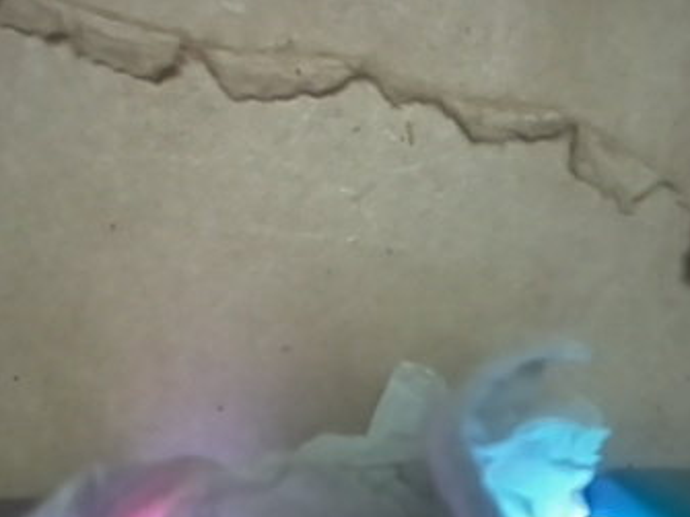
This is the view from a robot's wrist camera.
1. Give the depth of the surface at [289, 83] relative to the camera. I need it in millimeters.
About 59 mm.
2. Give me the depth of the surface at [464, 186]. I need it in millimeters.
About 60 mm.
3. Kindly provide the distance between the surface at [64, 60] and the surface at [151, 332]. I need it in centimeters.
About 2.4 cm.
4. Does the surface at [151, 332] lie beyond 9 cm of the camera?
No.
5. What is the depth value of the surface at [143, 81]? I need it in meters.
About 0.058 m.
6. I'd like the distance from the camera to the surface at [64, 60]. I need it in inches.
About 2.3 in.
